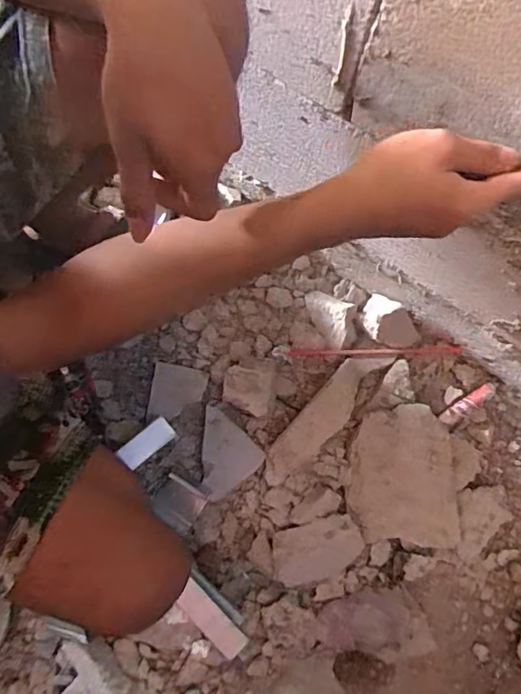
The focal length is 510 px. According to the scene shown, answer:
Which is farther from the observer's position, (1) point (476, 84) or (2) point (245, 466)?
(2) point (245, 466)

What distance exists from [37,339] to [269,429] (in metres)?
0.461

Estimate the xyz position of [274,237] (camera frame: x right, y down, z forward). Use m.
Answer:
(0.010, -0.075, 0.348)

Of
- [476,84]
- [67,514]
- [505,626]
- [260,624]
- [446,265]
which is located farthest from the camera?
[505,626]

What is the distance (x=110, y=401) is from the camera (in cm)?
74.5

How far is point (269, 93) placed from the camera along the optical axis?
1.667 ft

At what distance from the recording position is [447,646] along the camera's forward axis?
753 mm

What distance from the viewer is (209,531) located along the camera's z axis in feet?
2.413

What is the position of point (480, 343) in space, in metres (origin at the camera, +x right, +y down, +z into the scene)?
(0.311, -0.005, 0.725)

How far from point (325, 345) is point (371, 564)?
323mm

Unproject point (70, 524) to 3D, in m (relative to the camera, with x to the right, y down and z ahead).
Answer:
(-0.153, 0.142, 0.410)

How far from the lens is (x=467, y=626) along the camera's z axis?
0.761 m

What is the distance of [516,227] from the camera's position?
0.462 m

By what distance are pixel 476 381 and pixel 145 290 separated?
0.615 meters

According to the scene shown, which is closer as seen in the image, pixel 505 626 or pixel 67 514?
pixel 67 514

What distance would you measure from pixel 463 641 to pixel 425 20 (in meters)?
0.799

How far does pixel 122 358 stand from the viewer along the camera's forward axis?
767 mm

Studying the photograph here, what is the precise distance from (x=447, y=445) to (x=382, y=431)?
3.62 inches

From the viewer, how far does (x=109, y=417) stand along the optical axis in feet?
2.410

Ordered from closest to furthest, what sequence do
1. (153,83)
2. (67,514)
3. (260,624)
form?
(153,83) < (67,514) < (260,624)

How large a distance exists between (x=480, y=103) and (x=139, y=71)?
254 millimetres

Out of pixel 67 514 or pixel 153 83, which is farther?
pixel 67 514

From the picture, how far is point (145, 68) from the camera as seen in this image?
0.262 meters
